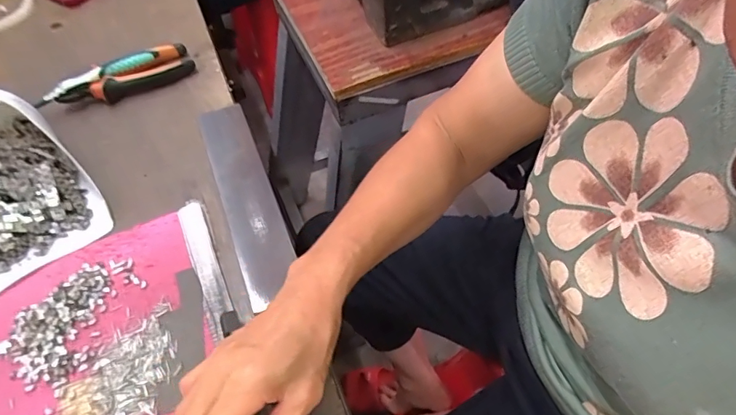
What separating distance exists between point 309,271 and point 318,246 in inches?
1.02

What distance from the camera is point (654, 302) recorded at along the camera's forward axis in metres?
0.26

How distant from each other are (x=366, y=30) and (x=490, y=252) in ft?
1.12

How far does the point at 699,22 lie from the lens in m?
0.22

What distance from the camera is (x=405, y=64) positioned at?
60.3 centimetres

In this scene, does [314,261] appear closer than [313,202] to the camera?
Yes

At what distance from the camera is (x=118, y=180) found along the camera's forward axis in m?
0.48

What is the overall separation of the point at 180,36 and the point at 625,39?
53.0 centimetres

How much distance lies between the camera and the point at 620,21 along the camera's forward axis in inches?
10.06

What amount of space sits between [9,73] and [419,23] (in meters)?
0.55

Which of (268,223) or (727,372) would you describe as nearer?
(727,372)

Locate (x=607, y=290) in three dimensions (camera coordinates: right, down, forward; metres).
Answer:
(0.152, 0.052, 0.295)

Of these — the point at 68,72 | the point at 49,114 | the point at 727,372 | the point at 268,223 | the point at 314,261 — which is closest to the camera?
the point at 727,372

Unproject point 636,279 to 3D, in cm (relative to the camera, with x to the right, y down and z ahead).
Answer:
(15.8, 4.2, 27.2)

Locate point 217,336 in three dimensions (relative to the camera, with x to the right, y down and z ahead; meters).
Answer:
(-0.121, 0.103, 0.372)

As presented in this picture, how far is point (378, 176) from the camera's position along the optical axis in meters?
0.40

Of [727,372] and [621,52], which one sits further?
[621,52]

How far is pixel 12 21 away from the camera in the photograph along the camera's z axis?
0.64 metres

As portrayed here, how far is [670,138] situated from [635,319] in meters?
0.11

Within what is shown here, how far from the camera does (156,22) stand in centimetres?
62.9

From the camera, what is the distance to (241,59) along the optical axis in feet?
5.08

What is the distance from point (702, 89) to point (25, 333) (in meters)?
0.49

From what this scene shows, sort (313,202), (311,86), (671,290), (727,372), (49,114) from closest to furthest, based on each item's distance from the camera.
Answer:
1. (727,372)
2. (671,290)
3. (49,114)
4. (311,86)
5. (313,202)
